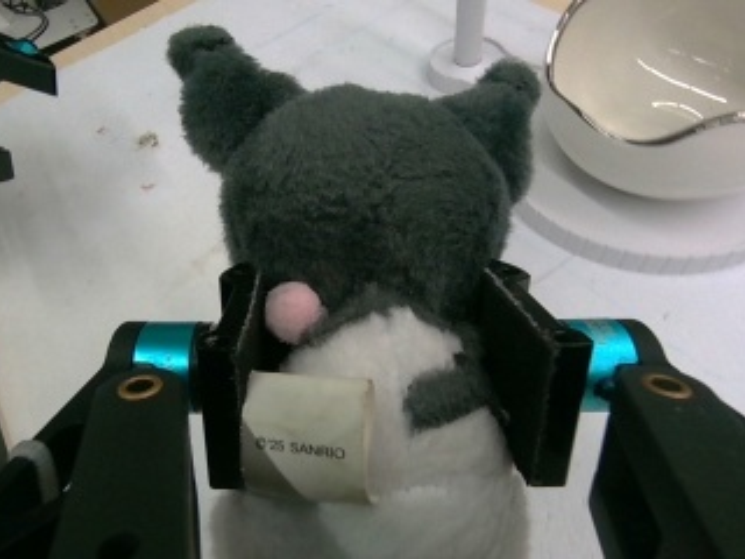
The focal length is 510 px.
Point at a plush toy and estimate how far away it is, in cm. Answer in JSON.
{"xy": [375, 180], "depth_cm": 8.1}
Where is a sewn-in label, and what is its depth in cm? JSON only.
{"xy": [303, 413], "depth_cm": 7.1}
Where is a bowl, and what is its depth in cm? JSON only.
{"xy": [678, 98], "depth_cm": 29.9}
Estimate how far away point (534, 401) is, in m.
0.076
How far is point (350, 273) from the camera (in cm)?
8.4
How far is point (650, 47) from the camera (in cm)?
29.5
